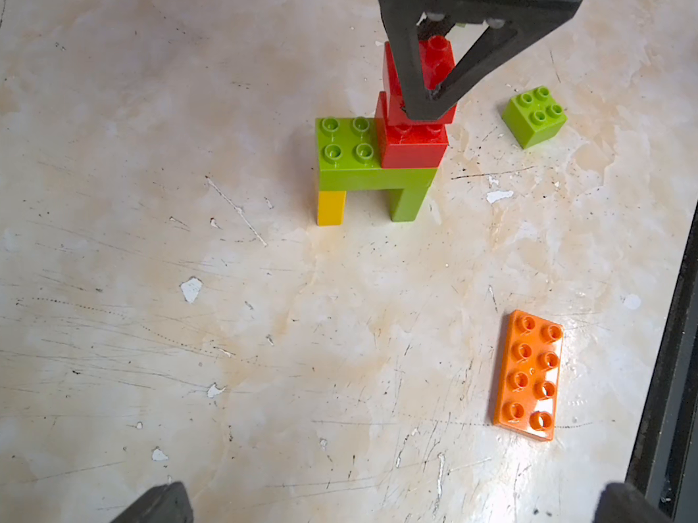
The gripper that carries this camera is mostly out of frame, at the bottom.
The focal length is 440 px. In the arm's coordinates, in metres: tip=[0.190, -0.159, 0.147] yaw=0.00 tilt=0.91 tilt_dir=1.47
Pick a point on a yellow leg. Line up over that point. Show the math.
Yellow leg: at (329, 197)
Going straight down, the gripper lands at: (347, 493)
Offset right in the image ≈ -0.016 m
Offset up in the image ≈ 0.142 m
Image right, in the arm's axes = (cos(yaw), sin(yaw)) = (cos(0.00), sin(0.00)) = (1.000, 0.000)
Image up, in the arm's axes = (-sin(yaw), cos(yaw)) = (0.000, 1.000)
Move = offset right × image right + offset up × image up = -0.016 × (1.000, 0.000) + 0.142 × (0.000, 1.000) = (-0.016, 0.142) m
Target = tip + move = (0.190, -0.159) + (-0.016, 0.142) = (0.174, -0.017) m
Distance to move = √((-0.016)² + 0.142²) = 0.143 m
Lined up before moving (within 0.02 m)? 0.143 ≥ 0.02, so no
